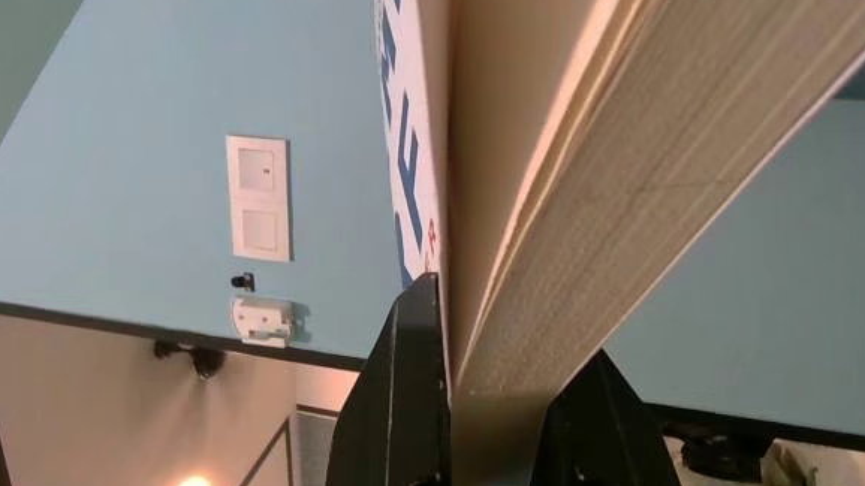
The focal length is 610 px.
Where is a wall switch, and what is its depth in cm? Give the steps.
Position in the image: (261, 198)
Endpoints: (256, 138), (261, 259)
Apparent size = sqrt((261 - 256)**2 + (259 - 138)**2) = 121 px
Actual size ~ 15.2 cm
Distance = focal length * actual size / apparent size = 610 * 15.2 / 121 = 76.6 cm
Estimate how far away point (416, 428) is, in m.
0.065
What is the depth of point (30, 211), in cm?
84.0
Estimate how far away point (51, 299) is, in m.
0.862
